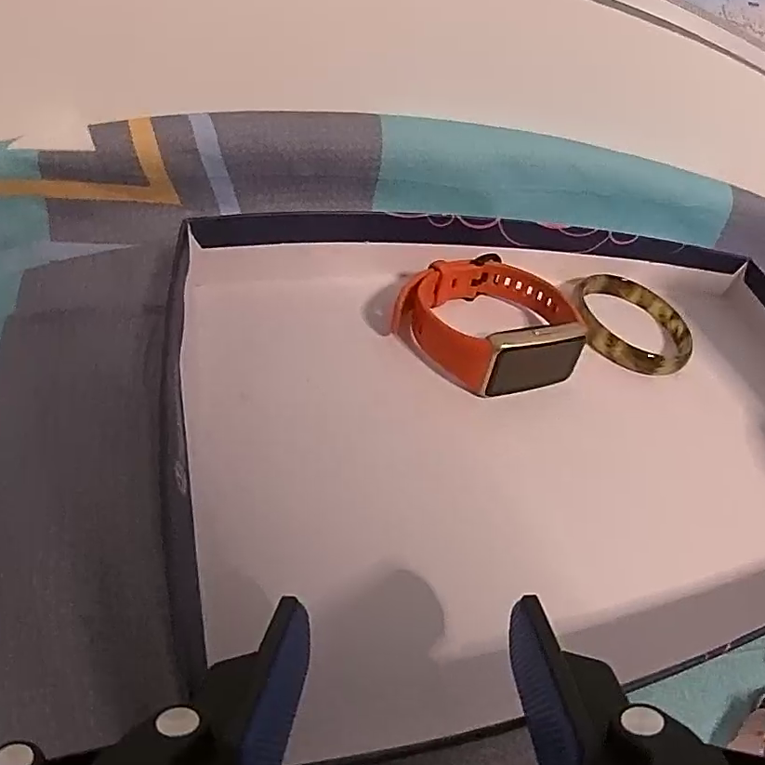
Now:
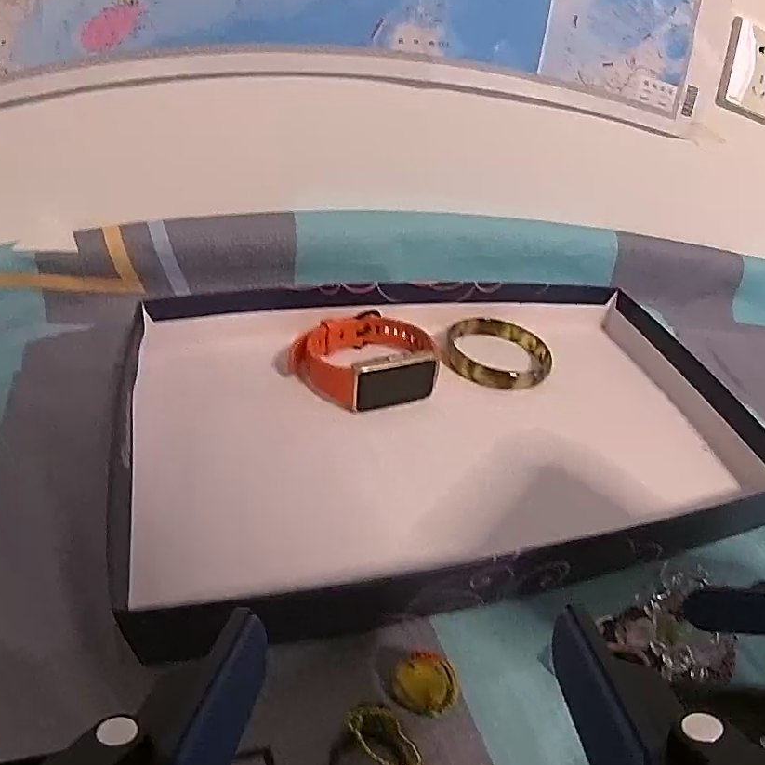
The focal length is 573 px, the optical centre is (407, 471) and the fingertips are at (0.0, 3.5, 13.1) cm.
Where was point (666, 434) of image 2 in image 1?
out of view
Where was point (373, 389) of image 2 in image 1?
[511, 370]
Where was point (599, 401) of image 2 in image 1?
[736, 394]
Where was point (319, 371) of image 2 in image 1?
[435, 334]
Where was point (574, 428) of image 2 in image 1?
[719, 430]
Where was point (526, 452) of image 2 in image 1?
[681, 464]
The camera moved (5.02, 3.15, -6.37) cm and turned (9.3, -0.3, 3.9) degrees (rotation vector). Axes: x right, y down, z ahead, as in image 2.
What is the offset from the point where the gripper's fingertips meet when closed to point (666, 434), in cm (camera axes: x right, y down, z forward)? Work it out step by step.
In image 1: out of view, so can't triangulate
Depth ≈ 29.1 cm
Right of the camera ≈ 14.2 cm
Down from the camera ≈ -2.0 cm
Offset = (right, down, depth) − fingertips = (14.2, -2.0, 29.1) − (0.0, 3.5, 13.1) = (14.2, -5.5, 16.0) cm
Would closing now pinch that exact spot? no
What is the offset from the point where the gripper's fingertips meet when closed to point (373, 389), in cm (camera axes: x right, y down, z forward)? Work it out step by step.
In image 1: (511, 370)
Lens distortion: small
Corrected for the turn = (511, 370) rotated by (-9.3, 0.3, -3.9) degrees = (509, 457)
Parallax in x = 509 − 373 = 136 px
Pixels from centre = 509 − 407 = 102 px
Depth = (focal length × move right − pixels from centre × move ahead) / parallax = (573 × 5.02 − 102 × (-6.37)) / 136 = (2876.46 − (-649.74)) / 136 = 3526.2 / 136 = 25.9 cm
Right of the camera = (x − centre x) × depth / focal length = (373 − 407) × 25.9 / 573 = -1.5 cm
Down from the camera = (y − centre y) × depth / focal length = (389 − 471) × 25.9 / 573 = -3.7 cm
Offset = (right, down, depth) − fingertips = (-1.5, -3.7, 25.9) − (0.0, 3.5, 13.1) = (-1.5, -7.2, 12.8) cm
Would closing now pinch that exact spot? no
